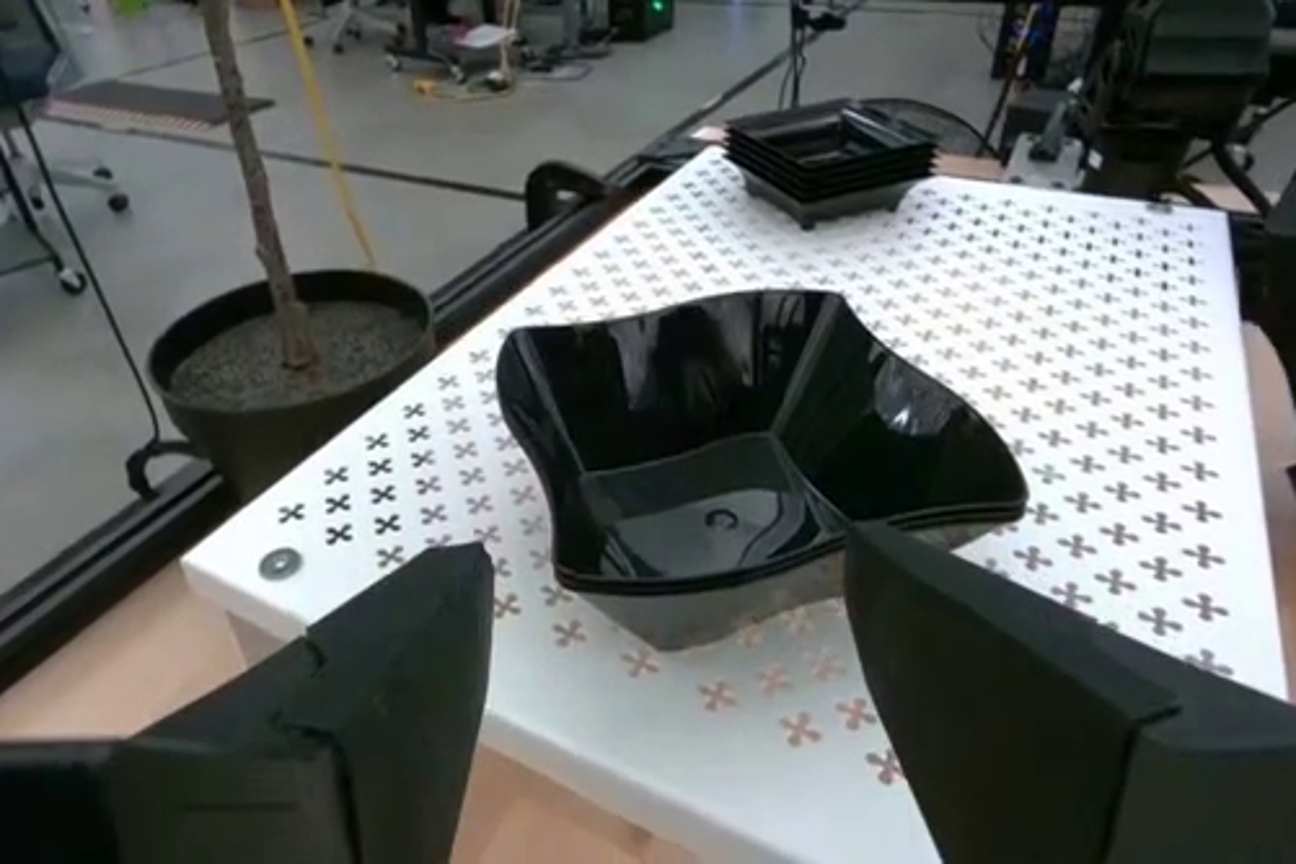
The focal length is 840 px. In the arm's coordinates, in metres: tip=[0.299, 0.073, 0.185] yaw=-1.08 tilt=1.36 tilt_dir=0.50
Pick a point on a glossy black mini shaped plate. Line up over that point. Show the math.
Glossy black mini shaped plate: at (723, 422)
Spot straight below the gripper: (649, 827)
Error right in the image ≈ 0.026 m
Error up in the image ≈ 0.101 m
Image right, in the arm's axes = (cos(yaw), sin(yaw)) = (cos(-1.08), sin(-1.08)) = (0.471, -0.882)
Image up, in the arm's axes = (-sin(yaw), cos(yaw)) = (0.882, 0.471)
Move = error right × image right + error up × image up = 0.026 × (0.471, -0.882) + 0.101 × (0.882, 0.471) = (0.101, 0.025) m
Target = tip + move = (0.299, 0.073) + (0.101, 0.025) = (0.400, 0.098) m
Distance to move = √(0.101² + 0.025²) = 0.104 m
Lined up already (within 0.02 m)? 0.104 ≥ 0.02, so no
